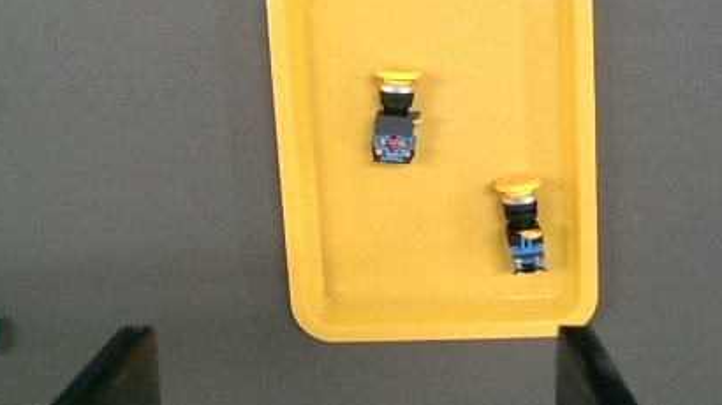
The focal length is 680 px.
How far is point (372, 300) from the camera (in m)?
0.625
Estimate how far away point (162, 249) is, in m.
0.637
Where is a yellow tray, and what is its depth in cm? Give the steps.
Position in the image: (397, 256)
Endpoints: (279, 151), (594, 136)
Apparent size = sqrt((594 - 279)^2 + (151 - 136)^2) = 315 px
Physical size ≈ 26.5 cm
Depth = focal length * physical size / apparent size = 680 * 26.5 / 315 = 57.2 cm
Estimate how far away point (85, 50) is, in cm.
61.8
